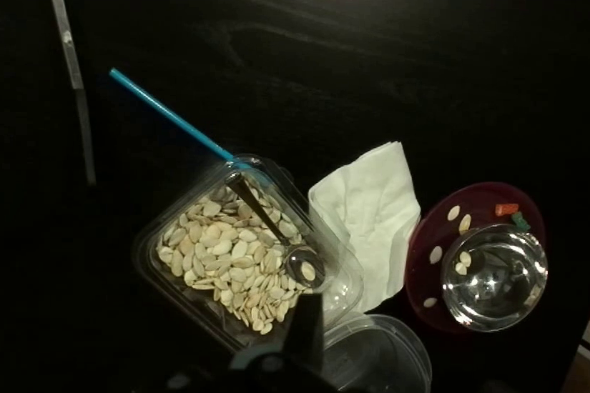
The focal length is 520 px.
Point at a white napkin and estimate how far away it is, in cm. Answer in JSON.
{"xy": [363, 202], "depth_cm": 53.7}
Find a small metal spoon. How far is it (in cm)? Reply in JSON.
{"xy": [300, 252], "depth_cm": 51.3}
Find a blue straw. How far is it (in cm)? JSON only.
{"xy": [116, 73], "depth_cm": 42.3}
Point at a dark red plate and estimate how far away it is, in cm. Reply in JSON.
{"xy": [478, 199], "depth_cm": 58.7}
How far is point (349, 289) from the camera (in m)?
0.552
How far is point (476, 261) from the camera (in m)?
0.567
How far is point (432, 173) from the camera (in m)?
0.561
